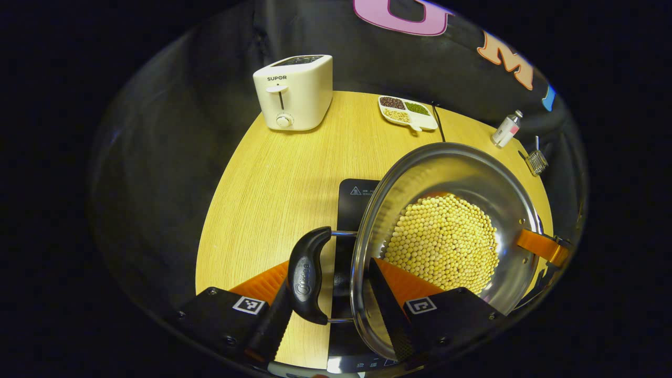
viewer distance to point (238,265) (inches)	7.8
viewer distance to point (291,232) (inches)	9.1
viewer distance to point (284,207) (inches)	9.9
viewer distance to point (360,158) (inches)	11.9
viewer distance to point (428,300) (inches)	2.4
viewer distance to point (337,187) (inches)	10.7
